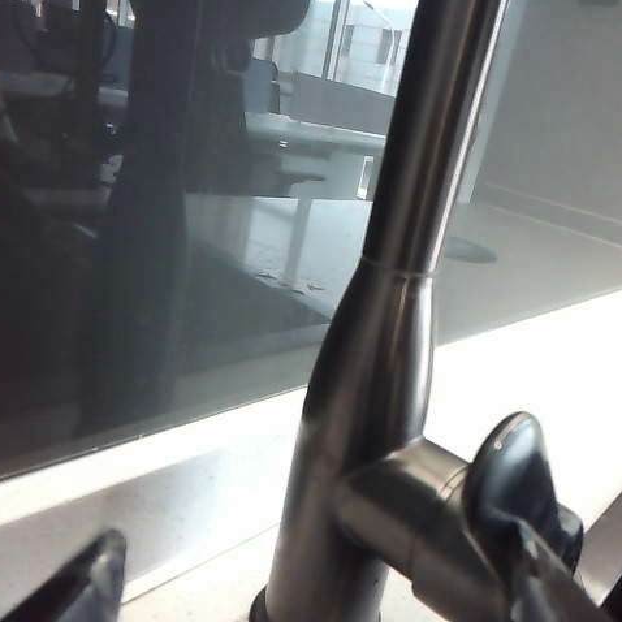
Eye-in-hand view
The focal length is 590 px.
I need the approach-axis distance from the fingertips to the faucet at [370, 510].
0.060m
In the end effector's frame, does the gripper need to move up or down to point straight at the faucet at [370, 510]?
down
